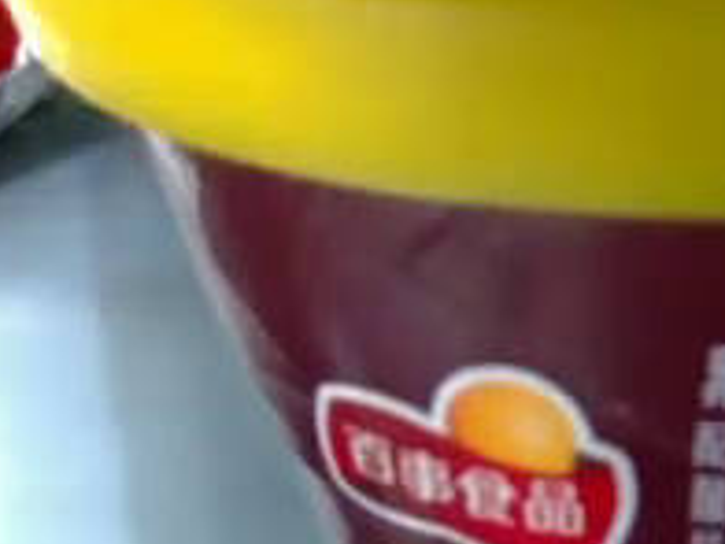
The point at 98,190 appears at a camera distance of 40.5 centimetres.
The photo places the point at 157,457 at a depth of 30.7 centimetres.
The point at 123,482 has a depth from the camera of 30.3 centimetres.
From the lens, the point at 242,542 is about 28.2 centimetres away.
